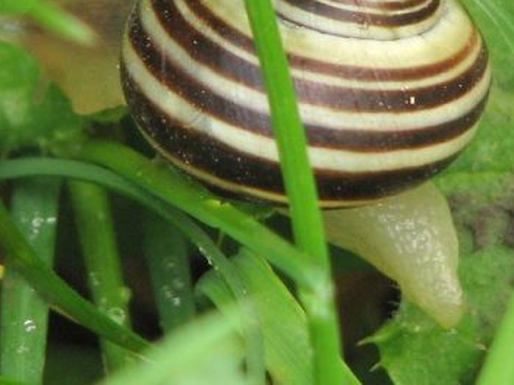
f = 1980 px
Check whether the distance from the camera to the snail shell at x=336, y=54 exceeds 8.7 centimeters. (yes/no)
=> yes
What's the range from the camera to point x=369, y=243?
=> 11.8 centimeters
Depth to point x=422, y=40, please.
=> 11.5 centimeters
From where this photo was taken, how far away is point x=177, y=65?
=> 11.5 centimeters
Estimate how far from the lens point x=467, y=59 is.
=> 11.5 centimeters
